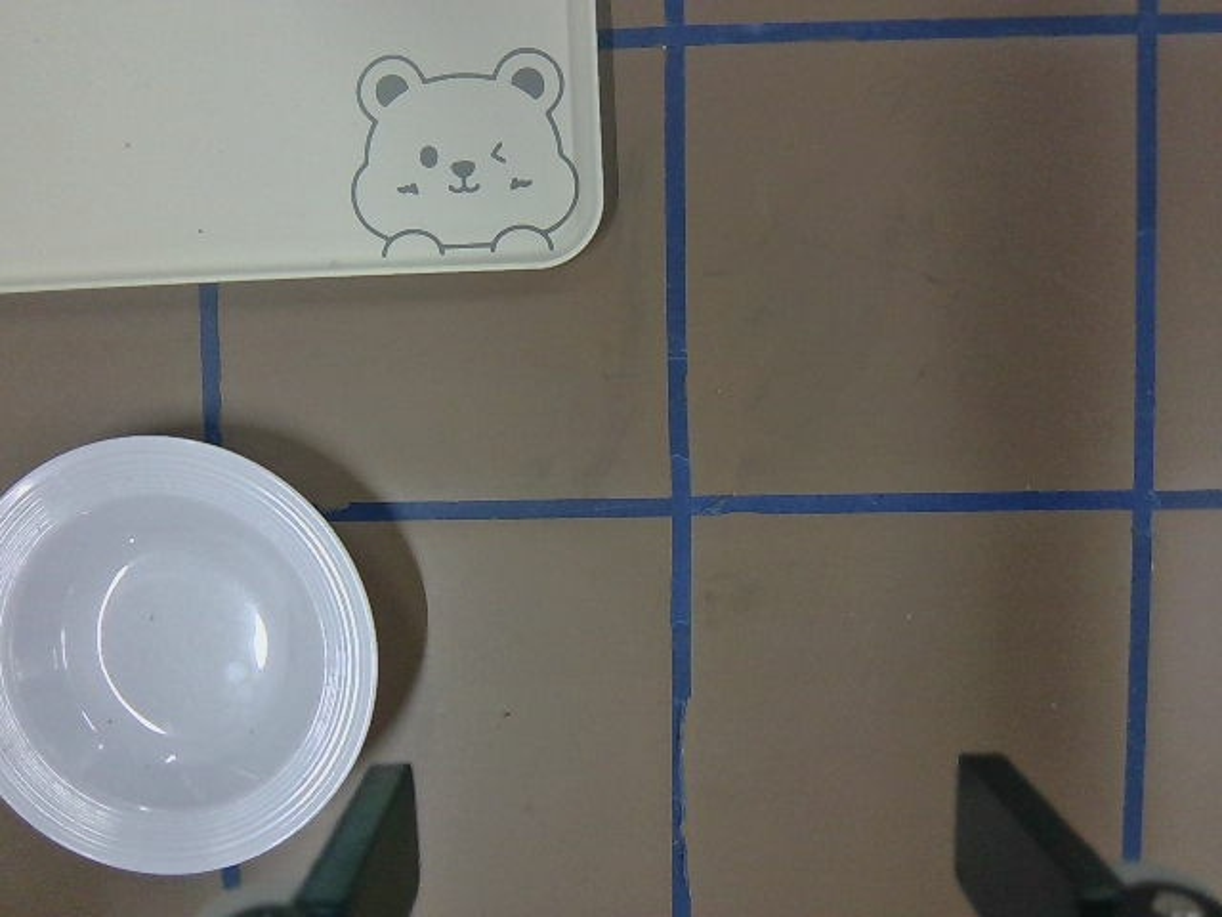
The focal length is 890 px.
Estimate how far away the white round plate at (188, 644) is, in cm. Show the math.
Actual size: about 22.6 cm
Edges: (188, 442), (188, 872)
Size in the image = 872 - 442 = 430 px
Depth = focal length * actual size / size in the image = 890 * 22.6 / 430 = 46.8 cm
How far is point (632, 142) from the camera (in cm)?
44.9
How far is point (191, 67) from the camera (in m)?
0.450
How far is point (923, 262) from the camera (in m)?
0.450
